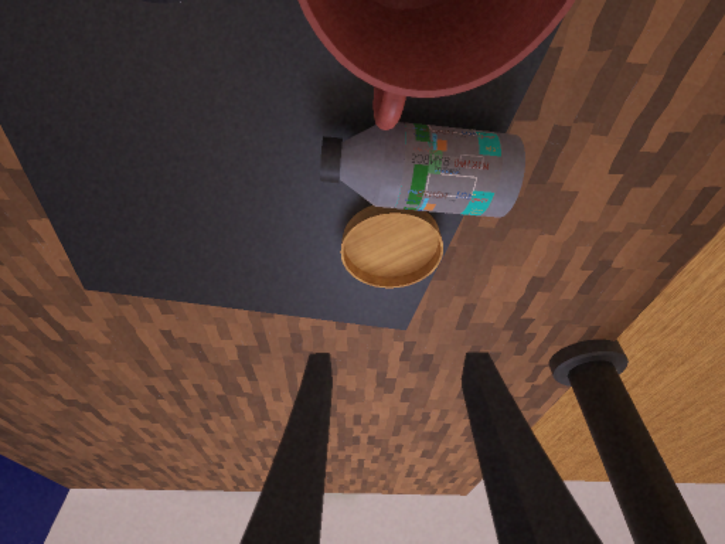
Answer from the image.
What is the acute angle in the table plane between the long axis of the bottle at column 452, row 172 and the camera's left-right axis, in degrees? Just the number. 6
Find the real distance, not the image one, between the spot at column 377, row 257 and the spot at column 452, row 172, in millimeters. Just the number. 139
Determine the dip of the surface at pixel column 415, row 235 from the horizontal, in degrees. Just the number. 0
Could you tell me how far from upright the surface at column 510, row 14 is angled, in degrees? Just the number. 1
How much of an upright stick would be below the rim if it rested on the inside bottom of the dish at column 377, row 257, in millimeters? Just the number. 13
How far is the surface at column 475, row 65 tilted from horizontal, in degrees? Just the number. 90
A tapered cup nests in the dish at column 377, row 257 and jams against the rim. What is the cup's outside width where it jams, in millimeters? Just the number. 88
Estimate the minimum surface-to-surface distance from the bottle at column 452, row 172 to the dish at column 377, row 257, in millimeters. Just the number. 21
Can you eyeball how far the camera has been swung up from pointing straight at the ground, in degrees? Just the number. 46
